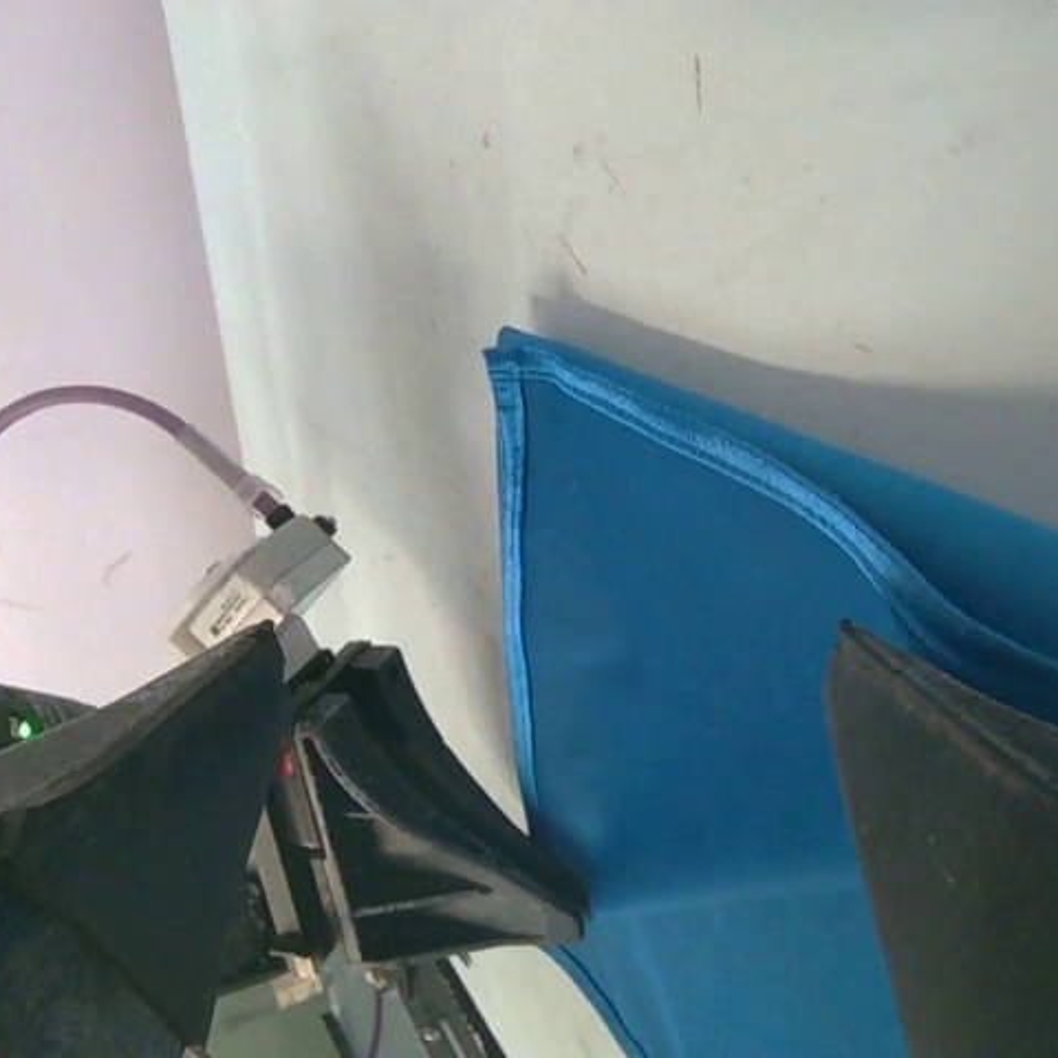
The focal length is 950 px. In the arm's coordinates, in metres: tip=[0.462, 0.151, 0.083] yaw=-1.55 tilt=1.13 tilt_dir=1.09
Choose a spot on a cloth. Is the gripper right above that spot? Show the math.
Cloth: at (708, 534)
Spot straight below the gripper: (852, 552)
Gap right in the image: about -0.044 m
Gap up in the image: about -0.015 m
Image right, in the arm's axes = (cos(yaw), sin(yaw)) = (cos(-1.55), sin(-1.55)) = (0.021, -1.000)
Image up, in the arm's axes = (-sin(yaw), cos(yaw)) = (1.000, 0.021)
Move = gap right * image right + gap up * image up = -0.044 * (0.021, -1.000) + (-0.015) * (1.000, 0.021) = (-0.016, 0.044) m
New position = tip + move = (0.462, 0.151) + (-0.016, 0.044) = (0.446, 0.195) m
Distance to move = sqrt((-0.016)^2 + 0.044^2) = 0.047 m
Lined up (within 0.02 m)? 0.047 >= 0.02, so no
